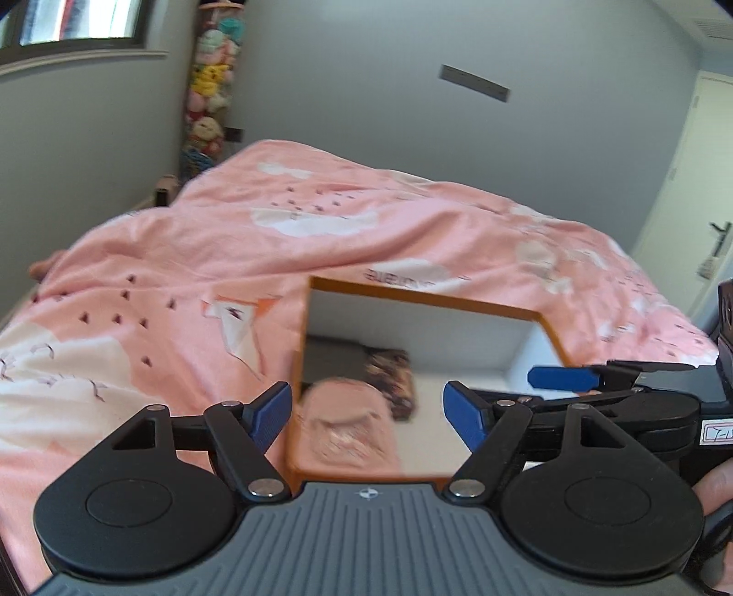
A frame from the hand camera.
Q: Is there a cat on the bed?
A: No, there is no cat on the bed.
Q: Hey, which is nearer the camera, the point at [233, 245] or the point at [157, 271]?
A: point at [157, 271]
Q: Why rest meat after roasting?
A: So it keeps more of its juices.
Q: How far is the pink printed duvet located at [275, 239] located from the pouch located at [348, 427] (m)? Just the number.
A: 0.31
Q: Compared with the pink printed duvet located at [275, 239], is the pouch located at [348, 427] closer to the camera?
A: yes
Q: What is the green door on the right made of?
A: The door is white, not green; its material isn't clear.
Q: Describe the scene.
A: This is a bedroom with grey walls and a bed covered in pink and white printed bedding. An open box with a pale interior holds a pink item and a dark patterned item. Soft toys hang in the corner, and a second black gripper reaches in from the right.
